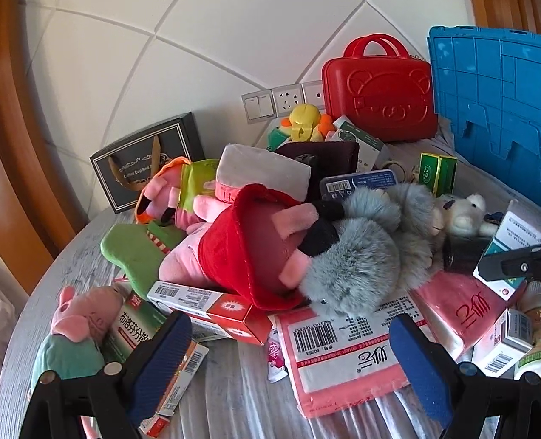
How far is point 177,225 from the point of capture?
34.4cm

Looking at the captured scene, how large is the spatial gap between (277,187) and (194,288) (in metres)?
0.123

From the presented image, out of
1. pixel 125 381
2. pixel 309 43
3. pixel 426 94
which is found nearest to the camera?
pixel 125 381

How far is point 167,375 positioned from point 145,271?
0.226 meters

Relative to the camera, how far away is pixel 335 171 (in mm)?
287

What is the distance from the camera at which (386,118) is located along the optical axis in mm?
564

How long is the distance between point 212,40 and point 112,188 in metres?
0.466

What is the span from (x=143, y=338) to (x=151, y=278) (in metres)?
0.070

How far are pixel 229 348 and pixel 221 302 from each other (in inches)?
2.75

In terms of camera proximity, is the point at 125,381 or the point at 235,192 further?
the point at 235,192

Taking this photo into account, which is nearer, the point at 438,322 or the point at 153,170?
the point at 438,322

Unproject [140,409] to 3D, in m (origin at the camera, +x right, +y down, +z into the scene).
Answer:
(-0.044, 0.060, 0.060)

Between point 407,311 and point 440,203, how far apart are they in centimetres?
11.5

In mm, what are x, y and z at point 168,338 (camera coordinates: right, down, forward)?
(-41, 46, 91)

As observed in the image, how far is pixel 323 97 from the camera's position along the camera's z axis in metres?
0.671

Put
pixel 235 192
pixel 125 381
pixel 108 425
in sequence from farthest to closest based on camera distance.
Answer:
pixel 235 192 > pixel 125 381 > pixel 108 425

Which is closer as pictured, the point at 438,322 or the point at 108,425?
the point at 108,425

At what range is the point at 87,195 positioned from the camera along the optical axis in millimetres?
713

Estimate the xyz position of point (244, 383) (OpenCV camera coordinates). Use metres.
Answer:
(-0.026, 0.147, 0.203)

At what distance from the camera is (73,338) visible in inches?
8.00

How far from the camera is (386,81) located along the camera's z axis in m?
0.517

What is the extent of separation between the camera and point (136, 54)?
0.538 meters

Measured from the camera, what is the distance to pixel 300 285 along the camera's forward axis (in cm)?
19.2
